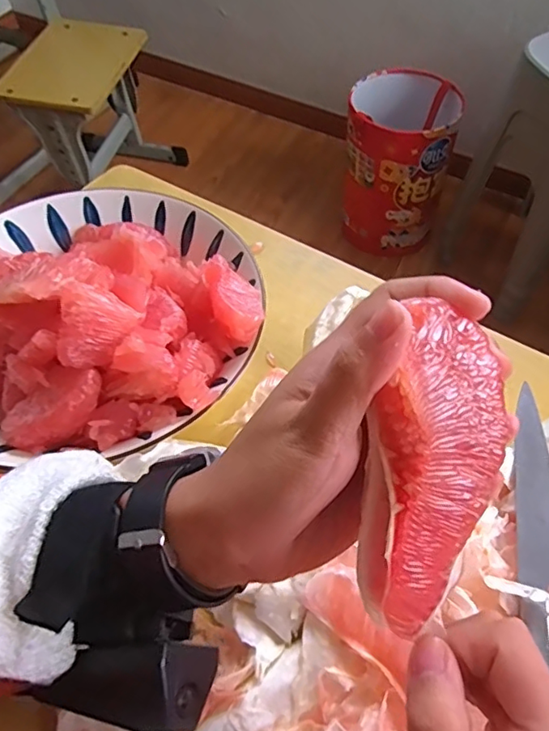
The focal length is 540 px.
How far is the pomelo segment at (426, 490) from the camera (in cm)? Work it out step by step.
Opposite edges: (471, 320), (383, 621)
Physical size ≈ 11.2 cm
Apparent size = √((471 - 383)² + (621 - 320)²) = 314 px
Distance from the camera = focal length · physical size / apparent size = 540 · 11.2 / 314 = 19.3 cm
